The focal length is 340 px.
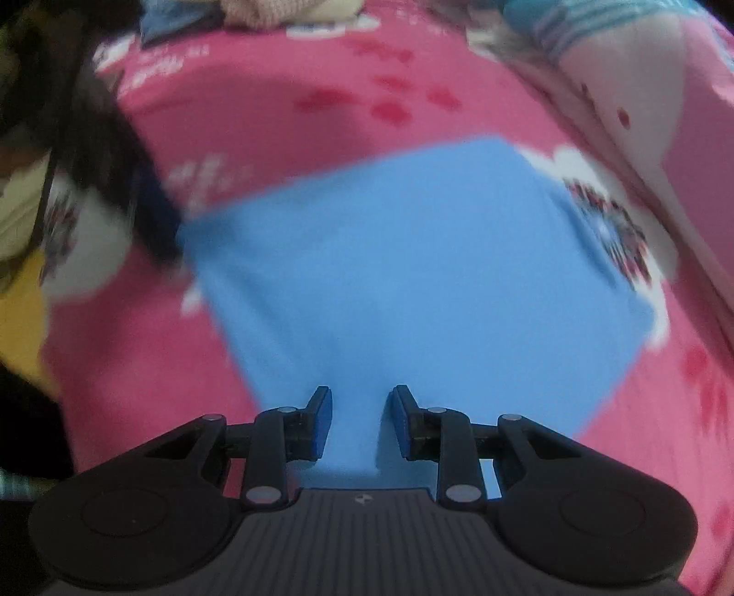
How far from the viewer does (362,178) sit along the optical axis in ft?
0.756

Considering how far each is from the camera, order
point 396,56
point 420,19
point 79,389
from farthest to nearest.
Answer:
1. point 420,19
2. point 396,56
3. point 79,389

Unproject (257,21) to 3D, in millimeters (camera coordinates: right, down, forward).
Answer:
(-156, -406, 343)

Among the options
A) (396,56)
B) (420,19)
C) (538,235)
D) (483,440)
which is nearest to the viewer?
(483,440)

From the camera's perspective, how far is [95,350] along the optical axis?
146 mm

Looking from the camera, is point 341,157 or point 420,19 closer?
point 341,157

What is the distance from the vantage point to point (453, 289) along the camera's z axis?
0.192 meters

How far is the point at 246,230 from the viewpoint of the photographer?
7.83 inches

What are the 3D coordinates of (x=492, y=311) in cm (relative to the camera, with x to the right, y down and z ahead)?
(7.3, 0.4, 18.8)

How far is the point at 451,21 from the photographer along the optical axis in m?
0.491

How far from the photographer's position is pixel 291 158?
0.239 metres

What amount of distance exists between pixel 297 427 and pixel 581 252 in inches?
9.24

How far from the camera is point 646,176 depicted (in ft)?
0.825

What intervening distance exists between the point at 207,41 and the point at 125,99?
18.2 cm

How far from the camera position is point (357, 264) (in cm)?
19.4

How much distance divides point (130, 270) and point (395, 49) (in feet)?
1.408

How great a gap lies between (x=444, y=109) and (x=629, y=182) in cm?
23.5

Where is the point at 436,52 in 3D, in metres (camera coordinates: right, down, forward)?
(0.102, -0.362, 0.386)

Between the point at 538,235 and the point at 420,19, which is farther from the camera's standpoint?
the point at 420,19

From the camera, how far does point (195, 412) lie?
14.4cm

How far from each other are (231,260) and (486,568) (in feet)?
0.623

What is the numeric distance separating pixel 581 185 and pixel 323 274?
275mm

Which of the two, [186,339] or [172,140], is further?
[172,140]
